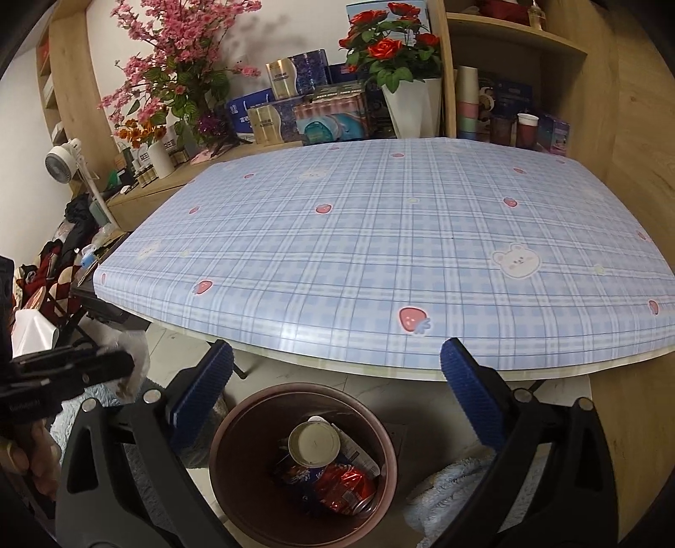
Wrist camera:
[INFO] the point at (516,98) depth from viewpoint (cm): 59.1
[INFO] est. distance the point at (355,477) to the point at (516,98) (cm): 114.0
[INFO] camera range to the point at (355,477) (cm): 32.7
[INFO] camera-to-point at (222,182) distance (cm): 59.7
